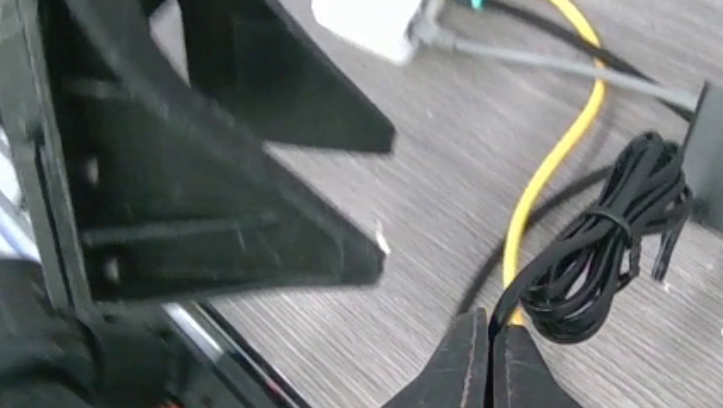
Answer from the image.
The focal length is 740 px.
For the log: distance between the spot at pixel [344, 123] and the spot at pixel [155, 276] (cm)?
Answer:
The distance is about 10.4 centimetres.
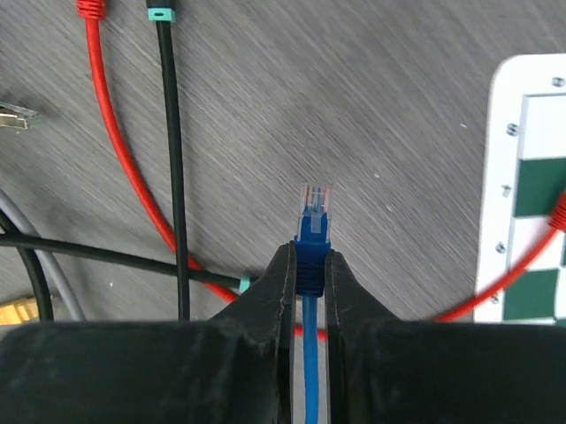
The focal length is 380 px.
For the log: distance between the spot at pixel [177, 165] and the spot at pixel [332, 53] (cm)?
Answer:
The distance is about 10.3 centimetres.
